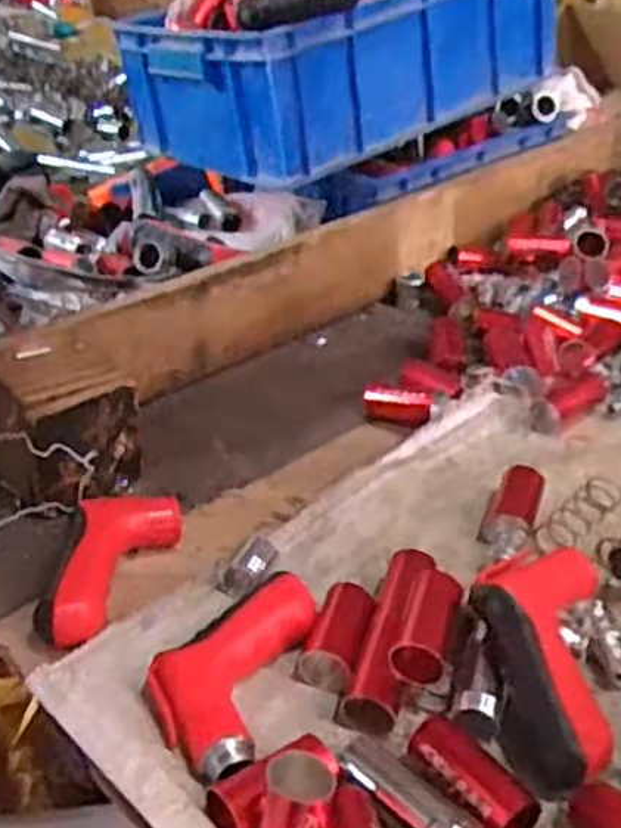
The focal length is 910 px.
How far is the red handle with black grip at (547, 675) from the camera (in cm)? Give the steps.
Edge pixels: (514, 557), (565, 799)
Actual size ≈ 13.3 cm
Size in the image = √((565 − 514)² + (799 − 557)²) = 247 px
Depth = focal length × actual size ÷ size in the image = 910 × 13.3 ÷ 247 = 49.0 cm
